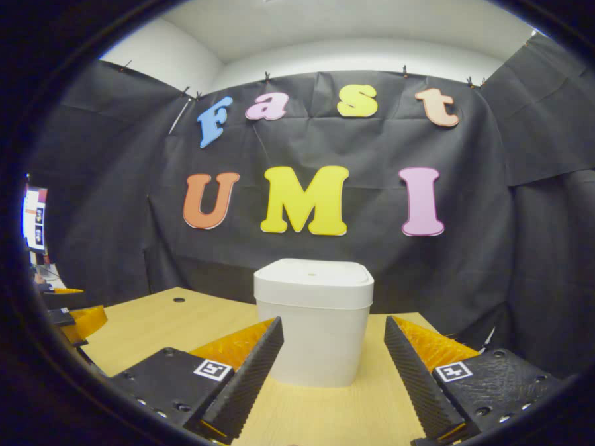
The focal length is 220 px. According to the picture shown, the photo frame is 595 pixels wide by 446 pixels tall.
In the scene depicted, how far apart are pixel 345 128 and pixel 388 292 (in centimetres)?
79.9

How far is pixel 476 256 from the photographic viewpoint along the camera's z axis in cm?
59.3

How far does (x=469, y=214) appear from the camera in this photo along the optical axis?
623mm

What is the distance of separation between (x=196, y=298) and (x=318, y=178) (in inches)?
31.47

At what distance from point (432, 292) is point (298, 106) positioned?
1.134 metres

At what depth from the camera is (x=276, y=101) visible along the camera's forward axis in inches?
36.30

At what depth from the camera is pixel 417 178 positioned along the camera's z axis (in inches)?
27.62

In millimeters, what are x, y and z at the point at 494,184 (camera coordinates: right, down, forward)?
(784, -196, 570)

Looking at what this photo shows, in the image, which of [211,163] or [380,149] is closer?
[380,149]

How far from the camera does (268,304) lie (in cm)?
30.8

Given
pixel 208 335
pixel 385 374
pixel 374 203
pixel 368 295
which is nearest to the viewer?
pixel 368 295

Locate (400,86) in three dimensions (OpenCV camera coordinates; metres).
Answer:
(0.474, -0.808, 0.768)

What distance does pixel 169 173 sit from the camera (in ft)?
3.299

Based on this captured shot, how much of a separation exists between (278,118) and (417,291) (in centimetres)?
106.4

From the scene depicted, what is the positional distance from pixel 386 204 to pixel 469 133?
21.79 inches

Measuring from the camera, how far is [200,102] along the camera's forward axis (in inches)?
41.30

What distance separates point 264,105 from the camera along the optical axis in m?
0.938

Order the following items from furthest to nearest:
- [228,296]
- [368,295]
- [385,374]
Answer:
[228,296] → [385,374] → [368,295]

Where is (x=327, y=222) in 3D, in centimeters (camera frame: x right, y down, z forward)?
(11.3, -0.2, 80.4)

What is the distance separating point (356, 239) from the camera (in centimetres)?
76.7

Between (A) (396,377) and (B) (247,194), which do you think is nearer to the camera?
(A) (396,377)

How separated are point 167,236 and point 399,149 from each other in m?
1.204

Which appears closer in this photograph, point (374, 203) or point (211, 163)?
point (374, 203)
